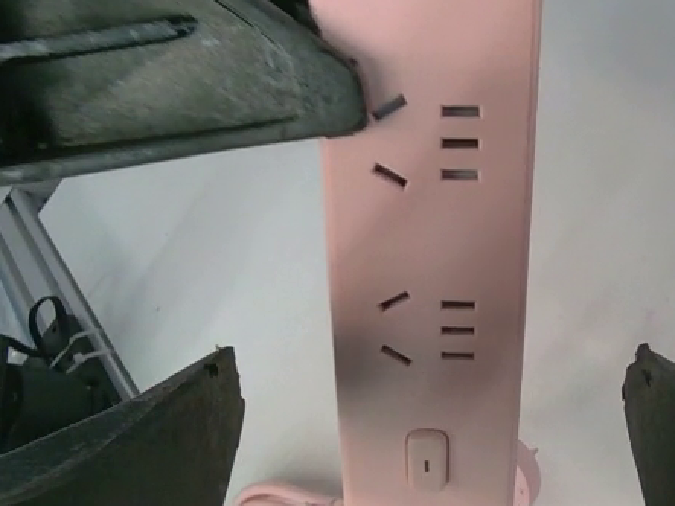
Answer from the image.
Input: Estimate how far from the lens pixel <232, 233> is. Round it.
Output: 0.50 metres.
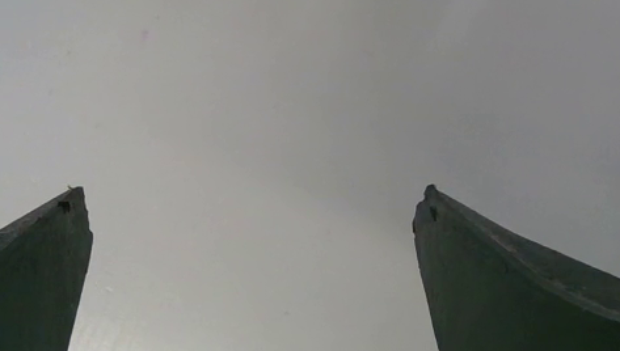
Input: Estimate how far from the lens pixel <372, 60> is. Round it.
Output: 0.28 metres.
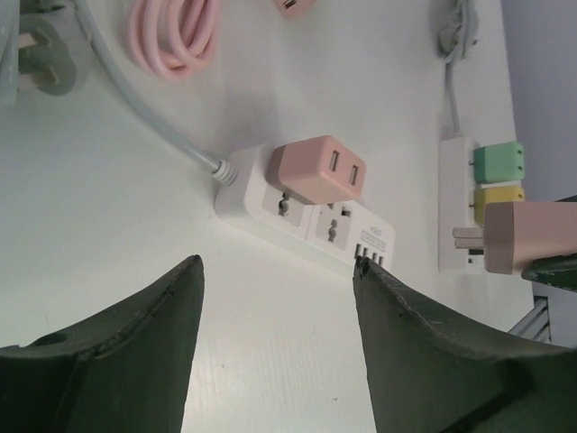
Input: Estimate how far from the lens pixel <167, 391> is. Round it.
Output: 0.10 metres.
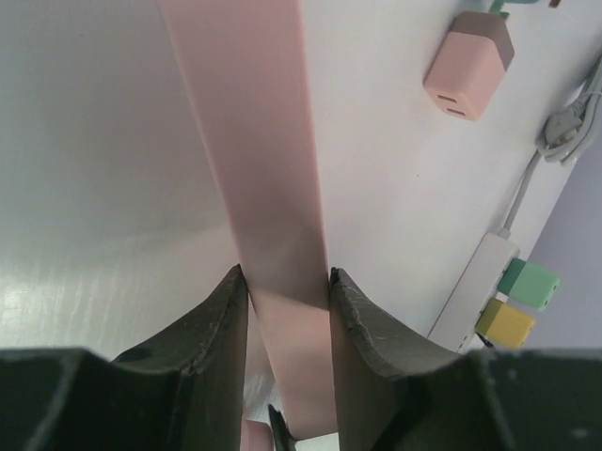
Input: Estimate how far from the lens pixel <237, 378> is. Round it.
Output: 0.11 metres.
